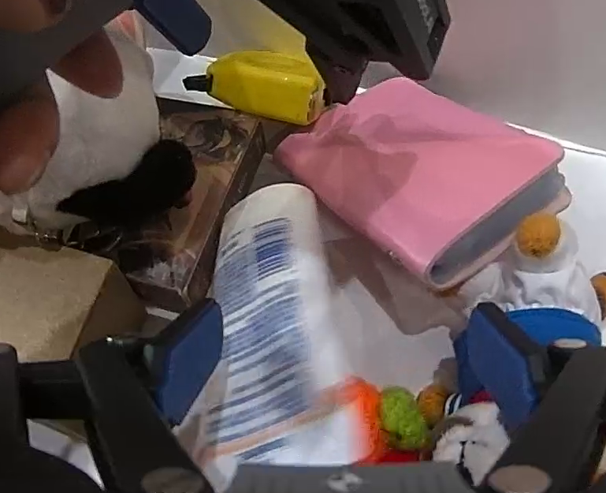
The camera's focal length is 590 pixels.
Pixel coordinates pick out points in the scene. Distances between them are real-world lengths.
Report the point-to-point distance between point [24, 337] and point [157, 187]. 71 mm
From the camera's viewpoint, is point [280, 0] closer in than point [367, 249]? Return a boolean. true
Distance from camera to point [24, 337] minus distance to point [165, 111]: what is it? -71 mm
